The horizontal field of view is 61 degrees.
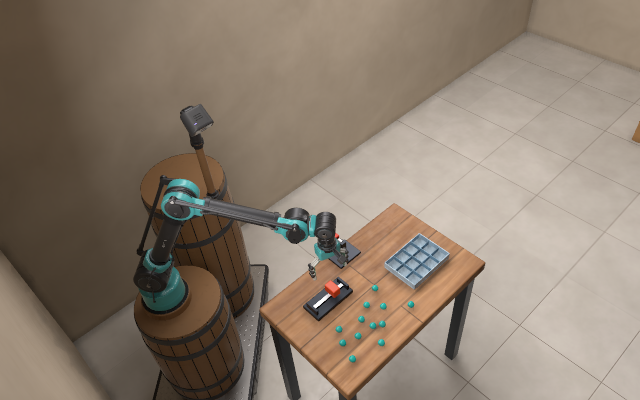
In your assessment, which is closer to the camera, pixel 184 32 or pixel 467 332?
pixel 184 32

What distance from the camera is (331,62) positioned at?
130.00 inches

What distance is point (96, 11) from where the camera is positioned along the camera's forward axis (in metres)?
2.168

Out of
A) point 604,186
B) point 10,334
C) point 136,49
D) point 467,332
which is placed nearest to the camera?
point 10,334

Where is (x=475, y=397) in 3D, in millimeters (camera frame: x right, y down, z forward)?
(751, 954, 2605)

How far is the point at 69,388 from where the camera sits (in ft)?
3.844

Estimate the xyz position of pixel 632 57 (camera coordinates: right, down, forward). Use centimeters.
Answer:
(252.5, -115.1, 435.8)

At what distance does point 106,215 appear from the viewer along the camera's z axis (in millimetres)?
2703

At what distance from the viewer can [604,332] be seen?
279.7 centimetres

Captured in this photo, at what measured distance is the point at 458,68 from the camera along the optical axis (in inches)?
174.02

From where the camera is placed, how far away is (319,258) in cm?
190.7

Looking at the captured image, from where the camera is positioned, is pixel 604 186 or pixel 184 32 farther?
pixel 604 186

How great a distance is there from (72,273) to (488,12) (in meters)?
3.567

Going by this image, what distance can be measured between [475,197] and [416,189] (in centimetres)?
38.4

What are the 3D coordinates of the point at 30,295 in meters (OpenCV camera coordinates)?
(-1.180, 0.389, 2.199)

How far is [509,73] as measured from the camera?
4.489 m

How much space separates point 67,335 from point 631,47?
4551mm

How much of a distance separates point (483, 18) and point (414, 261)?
2.836 metres

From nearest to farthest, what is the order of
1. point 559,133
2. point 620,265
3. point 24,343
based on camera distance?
1. point 24,343
2. point 620,265
3. point 559,133

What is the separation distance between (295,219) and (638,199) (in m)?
2.647

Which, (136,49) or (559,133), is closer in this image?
(136,49)

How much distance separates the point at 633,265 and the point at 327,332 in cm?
204.9

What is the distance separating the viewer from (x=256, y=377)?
263.2 centimetres
